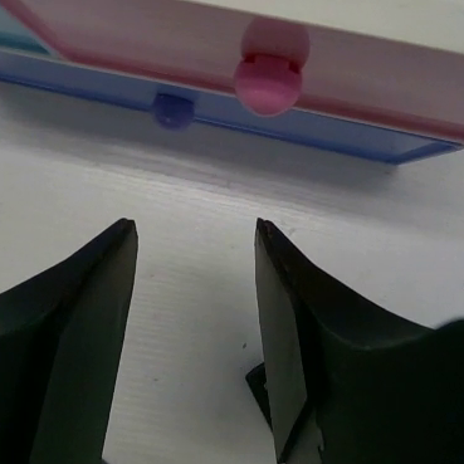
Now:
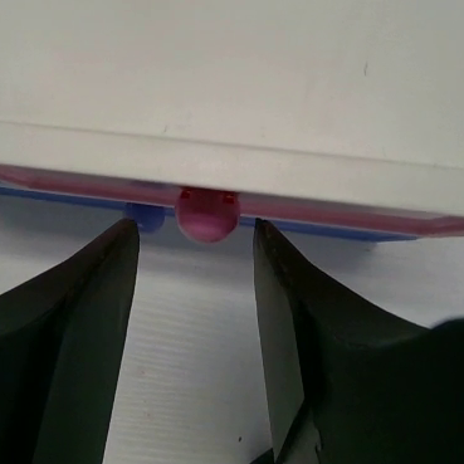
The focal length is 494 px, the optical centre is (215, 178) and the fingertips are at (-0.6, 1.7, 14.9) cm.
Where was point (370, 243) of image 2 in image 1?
[392, 165]
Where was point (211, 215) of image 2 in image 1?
[276, 81]
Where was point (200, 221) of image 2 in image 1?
[264, 86]
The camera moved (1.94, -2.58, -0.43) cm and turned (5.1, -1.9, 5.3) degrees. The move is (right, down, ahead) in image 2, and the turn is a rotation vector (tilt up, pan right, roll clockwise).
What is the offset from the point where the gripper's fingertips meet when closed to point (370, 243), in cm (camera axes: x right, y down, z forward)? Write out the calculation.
In image 1: (392, 165)
Lens distortion: small
Corrected for the turn = (392, 165) rotated by (-5.1, 1.9, -5.3) degrees = (411, 192)
Shift in y = 192 - 243 = -51 px
Pixels from centre = 192 - 178 = 14 px
Depth = (focal length * move down - pixels from centre * move ahead) / shift = (494 * (-2.58) - 14 * (-0.43)) / (-51) = (-1274.52 - (-6.02)) / (-51) = -1268.5 / (-51) = 24.9 cm
Right of the camera = (x - centre x) * depth / focal length = (370 - 215) * 24.9 / 494 = 7.8 cm
Down from the camera = (y - centre y) * depth / focal length = (243 - 178) * 24.9 / 494 = 3.3 cm
Offset = (right, down, depth) - fingertips = (7.8, 3.3, 24.9) - (-0.6, 1.7, 14.9) = (8.4, 1.6, 10.0) cm
Between the fingers? no
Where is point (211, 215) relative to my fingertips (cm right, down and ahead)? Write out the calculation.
In image 1: (276, 81)
Lens distortion: small
Corrected for the turn = (276, 81) rotated by (-5.1, 1.9, -5.3) degrees = (285, 120)
Shift in y = 120 - 215 = -95 px
Pixels from centre = 120 - 178 = -58 px
Depth = (focal length * move down - pixels from centre * move ahead) / shift = (494 * (-2.58) - (-58) * (-0.43)) / (-95) = (-1274.52 - 24.94) / (-95) = -1299.46 / (-95) = 13.7 cm
Right of the camera = (x - centre x) * depth / focal length = (211 - 215) * 13.7 / 494 = -0.1 cm
Down from the camera = (y - centre y) * depth / focal length = (215 - 178) * 13.7 / 494 = 1.0 cm
Offset = (right, down, depth) - fingertips = (-0.1, 1.0, 13.7) - (-0.6, 1.7, 14.9) = (0.5, -0.7, -1.2) cm
Between the fingers? maybe
